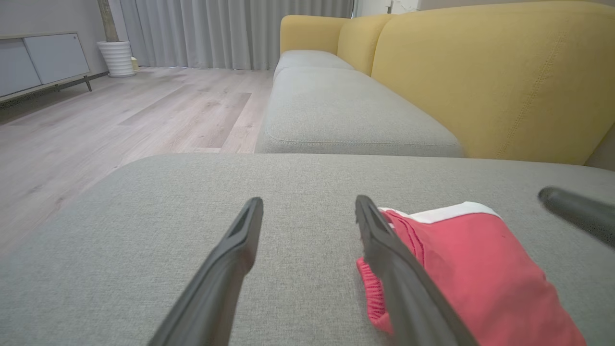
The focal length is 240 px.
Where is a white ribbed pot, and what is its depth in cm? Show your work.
Position in the image: (116, 57)
Opposite edges: (105, 61), (131, 54)
Apparent span = √((131 - 105)² + (61 - 54)²) = 27 px
Actual span ≈ 28.6 cm
Depth = focal length × actual span / apparent span = 240 × 28.6 / 27 = 254.2 cm
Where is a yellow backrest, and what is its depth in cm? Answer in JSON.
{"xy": [480, 72], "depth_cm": 62.5}
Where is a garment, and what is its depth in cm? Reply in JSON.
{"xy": [471, 259], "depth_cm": 17.7}
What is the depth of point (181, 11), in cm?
300.7
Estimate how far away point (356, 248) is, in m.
0.237
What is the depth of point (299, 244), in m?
0.239
